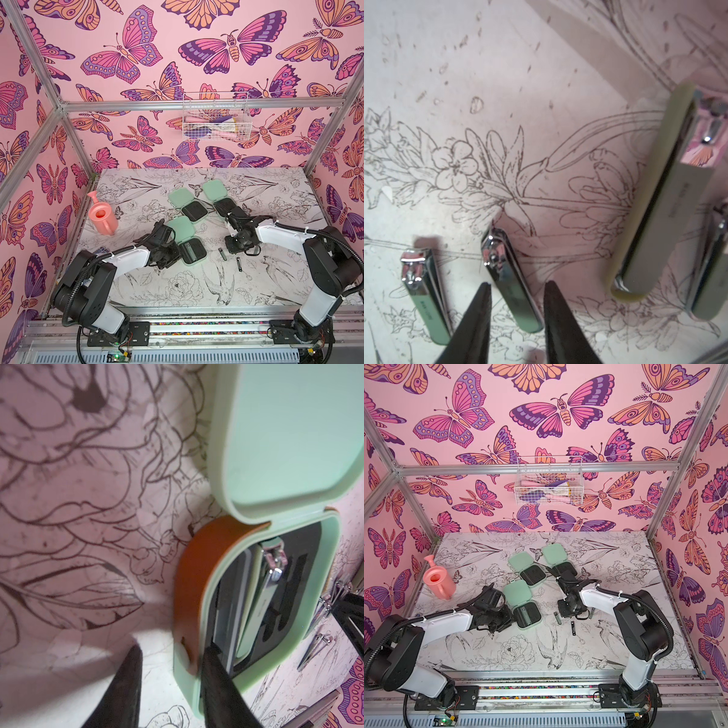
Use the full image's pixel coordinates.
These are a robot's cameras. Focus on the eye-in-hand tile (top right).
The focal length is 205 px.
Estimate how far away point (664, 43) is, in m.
0.073
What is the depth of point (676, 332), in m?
0.100
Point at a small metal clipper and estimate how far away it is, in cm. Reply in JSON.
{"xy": [505, 274], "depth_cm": 8.9}
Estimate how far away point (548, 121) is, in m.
0.083
